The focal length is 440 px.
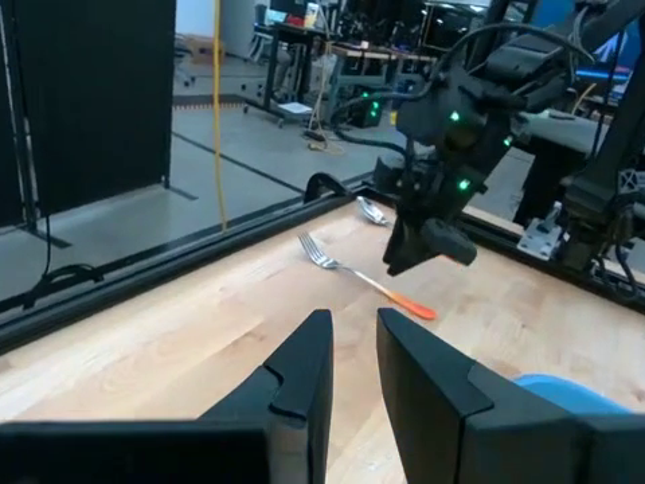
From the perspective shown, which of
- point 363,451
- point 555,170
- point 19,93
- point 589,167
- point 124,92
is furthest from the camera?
point 124,92

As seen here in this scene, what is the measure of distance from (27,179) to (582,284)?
7.744ft

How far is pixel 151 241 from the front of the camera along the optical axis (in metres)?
2.351

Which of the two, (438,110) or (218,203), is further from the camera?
(218,203)

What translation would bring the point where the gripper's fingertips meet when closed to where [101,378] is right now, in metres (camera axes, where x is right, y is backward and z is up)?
(-0.190, -0.241, -0.092)

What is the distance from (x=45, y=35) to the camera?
1.928m

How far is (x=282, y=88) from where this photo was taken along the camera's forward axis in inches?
211.55

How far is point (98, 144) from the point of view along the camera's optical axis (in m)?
2.409

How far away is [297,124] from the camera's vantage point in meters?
5.291

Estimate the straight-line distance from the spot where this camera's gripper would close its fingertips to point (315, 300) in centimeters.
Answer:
40.6

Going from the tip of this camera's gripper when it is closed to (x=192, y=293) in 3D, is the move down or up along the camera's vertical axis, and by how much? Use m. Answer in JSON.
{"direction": "down", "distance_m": 0.037}

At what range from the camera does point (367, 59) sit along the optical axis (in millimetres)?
5283

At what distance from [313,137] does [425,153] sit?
15.072ft

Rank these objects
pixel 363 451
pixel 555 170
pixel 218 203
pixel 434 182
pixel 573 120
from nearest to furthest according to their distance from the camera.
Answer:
pixel 363 451, pixel 434 182, pixel 555 170, pixel 573 120, pixel 218 203

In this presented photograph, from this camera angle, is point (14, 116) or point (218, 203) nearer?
point (14, 116)

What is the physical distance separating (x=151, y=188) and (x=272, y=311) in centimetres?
275.0

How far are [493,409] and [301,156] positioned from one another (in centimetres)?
425.6

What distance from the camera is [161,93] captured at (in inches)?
106.72

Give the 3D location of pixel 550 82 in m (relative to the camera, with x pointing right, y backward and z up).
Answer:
(0.224, -0.433, 0.157)

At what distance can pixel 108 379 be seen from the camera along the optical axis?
35.1 cm

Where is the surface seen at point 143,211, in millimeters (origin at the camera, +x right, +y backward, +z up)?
(-1098, -2627, 184)

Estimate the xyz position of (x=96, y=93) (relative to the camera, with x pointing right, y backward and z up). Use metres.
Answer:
(-1.209, -2.281, 0.792)

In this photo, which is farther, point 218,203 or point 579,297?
point 218,203

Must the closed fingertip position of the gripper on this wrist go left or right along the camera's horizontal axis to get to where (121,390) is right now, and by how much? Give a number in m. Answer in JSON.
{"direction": "left", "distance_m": 0.170}

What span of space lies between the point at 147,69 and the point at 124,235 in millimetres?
1008

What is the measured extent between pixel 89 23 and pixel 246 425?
2.607 meters

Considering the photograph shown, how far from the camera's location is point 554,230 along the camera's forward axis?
0.833 meters
